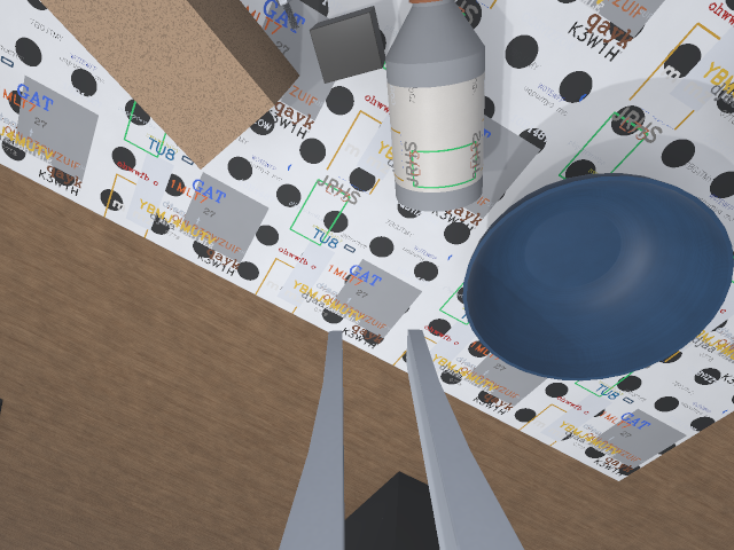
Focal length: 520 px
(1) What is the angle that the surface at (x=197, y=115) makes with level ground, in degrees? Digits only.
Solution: 0
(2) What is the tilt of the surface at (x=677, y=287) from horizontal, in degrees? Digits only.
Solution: 55
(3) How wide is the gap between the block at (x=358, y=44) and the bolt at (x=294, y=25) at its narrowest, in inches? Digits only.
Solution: 0.5
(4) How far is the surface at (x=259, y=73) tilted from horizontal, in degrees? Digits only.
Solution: 90
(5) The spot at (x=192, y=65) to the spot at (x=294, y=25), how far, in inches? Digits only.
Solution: 3.5
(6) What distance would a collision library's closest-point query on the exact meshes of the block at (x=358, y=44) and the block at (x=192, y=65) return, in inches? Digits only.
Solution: 0.9
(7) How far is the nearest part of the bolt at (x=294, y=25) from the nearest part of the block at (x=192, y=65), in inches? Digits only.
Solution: 0.7
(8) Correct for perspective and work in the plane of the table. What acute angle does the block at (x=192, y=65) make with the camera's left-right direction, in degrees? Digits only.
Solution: 52
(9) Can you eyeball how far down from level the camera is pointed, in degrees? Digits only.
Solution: 56
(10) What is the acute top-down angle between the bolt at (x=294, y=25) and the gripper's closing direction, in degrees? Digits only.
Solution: 69
